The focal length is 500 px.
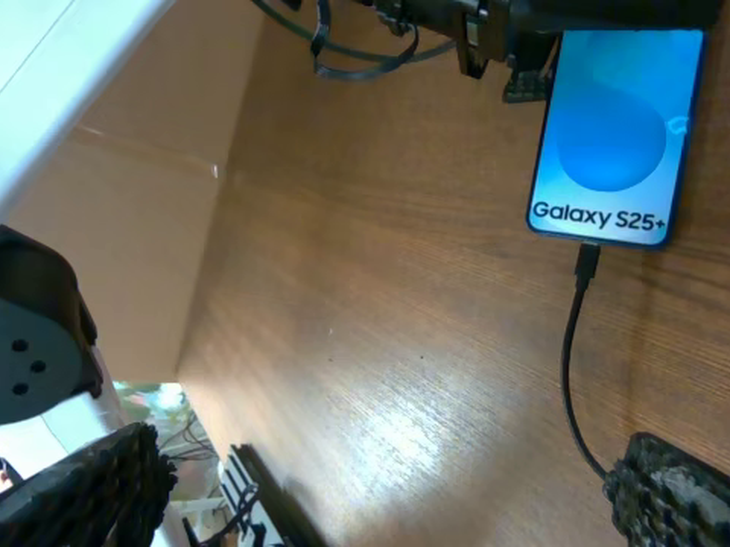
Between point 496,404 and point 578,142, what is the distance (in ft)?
0.584

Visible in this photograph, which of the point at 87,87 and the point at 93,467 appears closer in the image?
the point at 93,467

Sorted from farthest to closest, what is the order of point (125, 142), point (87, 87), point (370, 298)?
point (125, 142) > point (370, 298) > point (87, 87)

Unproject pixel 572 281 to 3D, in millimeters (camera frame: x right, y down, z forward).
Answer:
(130, 5, 300)

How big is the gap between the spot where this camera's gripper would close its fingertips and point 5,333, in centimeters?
21.9

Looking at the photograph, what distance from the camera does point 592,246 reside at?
281mm

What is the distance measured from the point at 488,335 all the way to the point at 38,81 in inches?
11.46

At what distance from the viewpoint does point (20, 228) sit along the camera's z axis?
2.393 feet

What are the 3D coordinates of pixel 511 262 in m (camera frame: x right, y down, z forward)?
(0.104, -0.008, 0.342)

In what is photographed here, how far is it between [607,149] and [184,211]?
28.28 inches

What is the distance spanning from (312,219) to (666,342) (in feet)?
1.373

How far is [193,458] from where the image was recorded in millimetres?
2472

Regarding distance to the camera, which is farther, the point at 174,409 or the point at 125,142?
the point at 174,409

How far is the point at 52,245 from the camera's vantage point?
75.6 centimetres

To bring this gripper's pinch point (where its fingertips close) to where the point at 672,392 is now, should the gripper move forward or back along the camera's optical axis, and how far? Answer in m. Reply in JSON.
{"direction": "forward", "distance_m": 0.148}

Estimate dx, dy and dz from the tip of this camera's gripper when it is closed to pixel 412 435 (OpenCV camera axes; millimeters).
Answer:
(33, 95, 298)

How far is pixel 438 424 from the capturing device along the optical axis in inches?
14.62

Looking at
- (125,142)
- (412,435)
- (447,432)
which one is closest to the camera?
(447,432)

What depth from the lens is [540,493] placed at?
0.294 metres

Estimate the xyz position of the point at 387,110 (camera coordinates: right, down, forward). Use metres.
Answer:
(0.023, -0.167, 0.503)

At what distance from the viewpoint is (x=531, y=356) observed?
1.037 feet

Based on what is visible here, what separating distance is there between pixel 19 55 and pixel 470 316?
0.972ft

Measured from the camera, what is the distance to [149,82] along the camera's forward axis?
0.769 m

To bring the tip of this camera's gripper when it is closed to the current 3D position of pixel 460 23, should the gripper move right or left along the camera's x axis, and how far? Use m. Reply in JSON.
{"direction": "right", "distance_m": 0.041}

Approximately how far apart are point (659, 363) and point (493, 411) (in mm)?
116

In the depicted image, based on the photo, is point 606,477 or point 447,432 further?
point 447,432

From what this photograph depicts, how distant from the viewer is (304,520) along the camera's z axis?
0.498 metres
